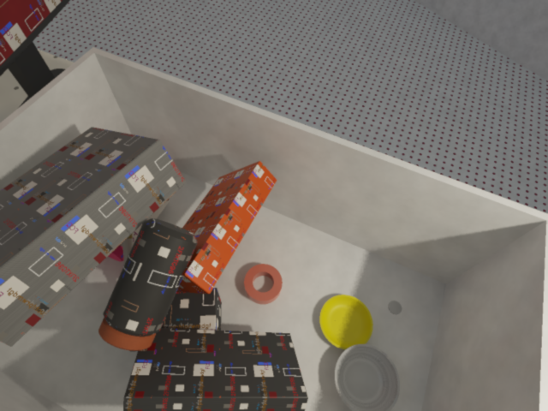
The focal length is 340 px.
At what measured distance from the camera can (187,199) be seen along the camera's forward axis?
1.964 ft

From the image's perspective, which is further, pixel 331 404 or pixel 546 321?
pixel 331 404

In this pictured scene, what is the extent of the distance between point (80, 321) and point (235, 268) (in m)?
0.23

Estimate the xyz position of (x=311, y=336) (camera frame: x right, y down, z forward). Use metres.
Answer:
(0.054, 0.190, 0.491)

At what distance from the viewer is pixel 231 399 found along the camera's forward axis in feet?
1.07

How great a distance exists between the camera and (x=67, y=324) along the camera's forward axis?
1.588 feet

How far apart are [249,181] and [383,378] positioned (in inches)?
12.69

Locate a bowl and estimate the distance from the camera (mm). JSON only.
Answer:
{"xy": [346, 321], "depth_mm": 500}

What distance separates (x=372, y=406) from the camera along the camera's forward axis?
44.0cm

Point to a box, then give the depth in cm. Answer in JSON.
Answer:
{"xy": [217, 372], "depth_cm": 35.0}

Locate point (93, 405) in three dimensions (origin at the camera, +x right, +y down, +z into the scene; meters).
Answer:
(-0.232, 0.257, 0.436)

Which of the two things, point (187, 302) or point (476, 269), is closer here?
point (187, 302)

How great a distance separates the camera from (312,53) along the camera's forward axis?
2301 millimetres

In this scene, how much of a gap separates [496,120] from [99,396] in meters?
2.38

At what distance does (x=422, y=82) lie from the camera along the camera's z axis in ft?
7.22

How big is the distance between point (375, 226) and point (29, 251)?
414 millimetres

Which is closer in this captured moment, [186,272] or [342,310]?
[186,272]

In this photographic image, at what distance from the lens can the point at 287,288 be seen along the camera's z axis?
0.53m

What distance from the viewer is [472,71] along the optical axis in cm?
228.4
